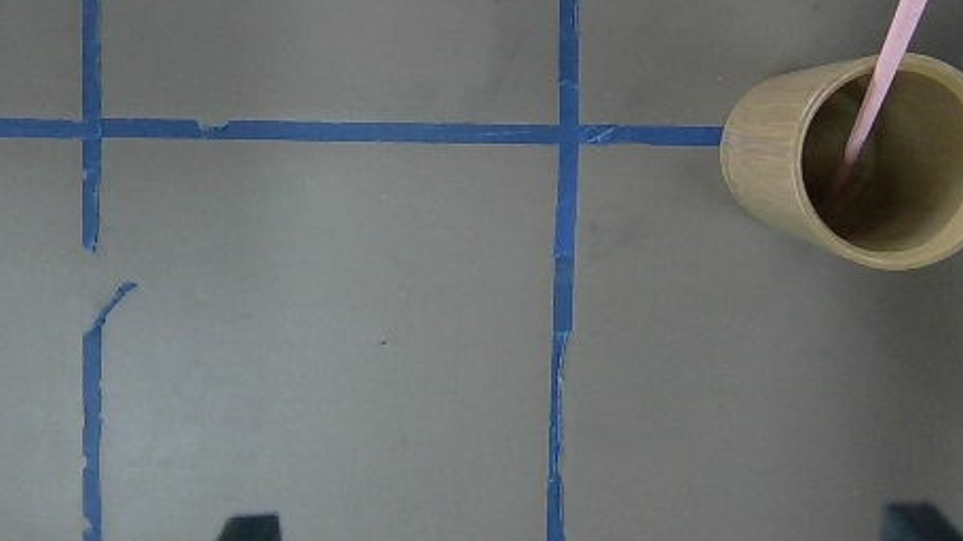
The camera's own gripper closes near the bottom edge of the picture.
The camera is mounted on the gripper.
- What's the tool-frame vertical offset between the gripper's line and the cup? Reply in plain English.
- The tool-frame vertical offset from the gripper line to the cup comes out to 0.023 m up.
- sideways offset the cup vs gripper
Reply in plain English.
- The lateral shift required before the jaws line up with the cup is 0.170 m to the right.
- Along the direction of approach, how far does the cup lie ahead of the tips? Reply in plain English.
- The approach depth from the fingertips to the cup is about 0.271 m.
